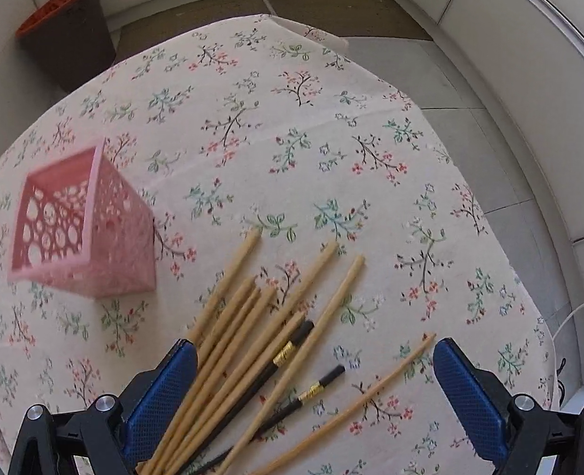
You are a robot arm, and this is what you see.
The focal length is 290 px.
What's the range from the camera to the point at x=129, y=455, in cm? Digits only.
5.4

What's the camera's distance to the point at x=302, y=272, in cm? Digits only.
22.3

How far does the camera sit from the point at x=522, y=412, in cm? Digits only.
4.9

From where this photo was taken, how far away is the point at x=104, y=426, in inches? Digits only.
2.1

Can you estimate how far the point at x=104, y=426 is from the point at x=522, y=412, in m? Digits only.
0.115

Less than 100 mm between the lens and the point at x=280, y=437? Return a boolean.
false

